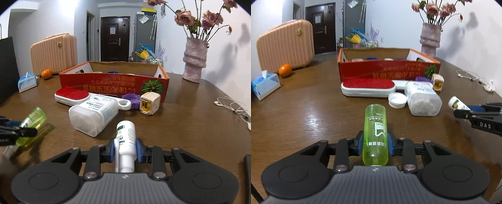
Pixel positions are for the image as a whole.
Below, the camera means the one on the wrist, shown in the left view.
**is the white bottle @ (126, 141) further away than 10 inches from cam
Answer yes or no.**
no

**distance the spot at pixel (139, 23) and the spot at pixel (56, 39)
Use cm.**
275.9 centimeters

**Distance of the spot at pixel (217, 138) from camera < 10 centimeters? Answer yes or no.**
no

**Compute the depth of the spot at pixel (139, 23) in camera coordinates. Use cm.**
233.7 centimeters

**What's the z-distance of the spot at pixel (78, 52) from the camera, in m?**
2.643 meters

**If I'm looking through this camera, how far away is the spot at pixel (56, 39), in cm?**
46.1 centimeters

